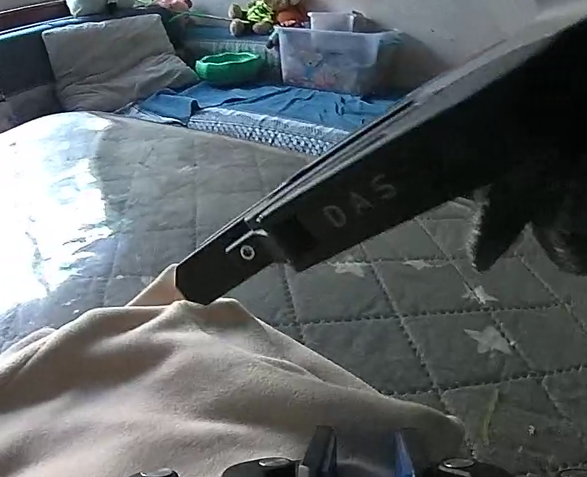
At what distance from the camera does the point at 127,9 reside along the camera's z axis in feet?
7.257

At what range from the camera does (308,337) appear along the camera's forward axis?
0.253m

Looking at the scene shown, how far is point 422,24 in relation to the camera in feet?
6.356

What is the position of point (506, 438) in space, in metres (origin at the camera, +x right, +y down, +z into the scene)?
(0.086, 0.081, 0.193)

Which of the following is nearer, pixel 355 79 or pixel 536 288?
pixel 536 288

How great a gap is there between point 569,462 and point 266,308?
16.5 centimetres

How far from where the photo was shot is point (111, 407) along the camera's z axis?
18.5 cm

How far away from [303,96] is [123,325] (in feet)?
5.951

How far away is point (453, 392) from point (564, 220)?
0.111 m

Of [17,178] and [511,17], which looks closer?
[17,178]

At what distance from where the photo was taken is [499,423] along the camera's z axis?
0.202 meters

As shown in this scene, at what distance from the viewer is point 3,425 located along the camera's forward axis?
0.589 feet

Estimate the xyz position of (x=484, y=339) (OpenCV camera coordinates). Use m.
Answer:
(0.095, 0.050, 0.251)

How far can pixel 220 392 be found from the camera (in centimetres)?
17.5

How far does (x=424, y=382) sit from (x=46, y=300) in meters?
0.206

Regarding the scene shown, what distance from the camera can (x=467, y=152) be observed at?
0.398ft

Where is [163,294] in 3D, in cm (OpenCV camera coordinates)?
(-6.1, 2.5, 24.4)

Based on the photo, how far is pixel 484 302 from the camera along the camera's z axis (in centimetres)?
28.1

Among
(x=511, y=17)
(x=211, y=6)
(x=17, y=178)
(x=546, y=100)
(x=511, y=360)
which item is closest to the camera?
(x=546, y=100)

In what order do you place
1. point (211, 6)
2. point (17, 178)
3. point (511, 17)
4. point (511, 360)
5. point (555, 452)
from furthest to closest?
1. point (211, 6)
2. point (511, 17)
3. point (17, 178)
4. point (511, 360)
5. point (555, 452)

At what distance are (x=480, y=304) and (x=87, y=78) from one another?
2.068 metres

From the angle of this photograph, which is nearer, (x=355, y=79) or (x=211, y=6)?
(x=355, y=79)

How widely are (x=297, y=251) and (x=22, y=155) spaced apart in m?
0.474
